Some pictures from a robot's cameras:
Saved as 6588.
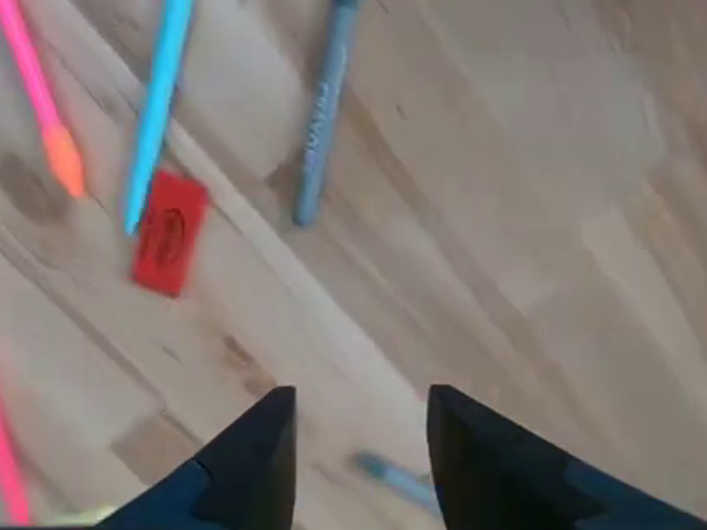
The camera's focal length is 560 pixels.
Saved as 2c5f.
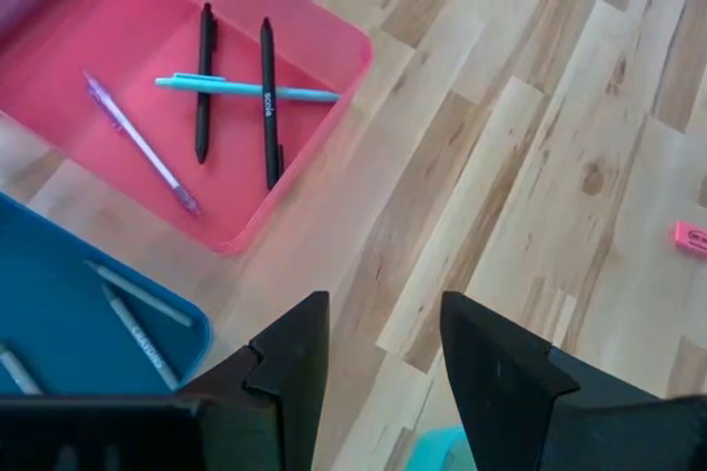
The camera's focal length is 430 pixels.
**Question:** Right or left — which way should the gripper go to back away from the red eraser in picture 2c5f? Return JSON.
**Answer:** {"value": "left"}

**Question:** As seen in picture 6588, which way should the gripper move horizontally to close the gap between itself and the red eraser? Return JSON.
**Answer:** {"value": "left"}

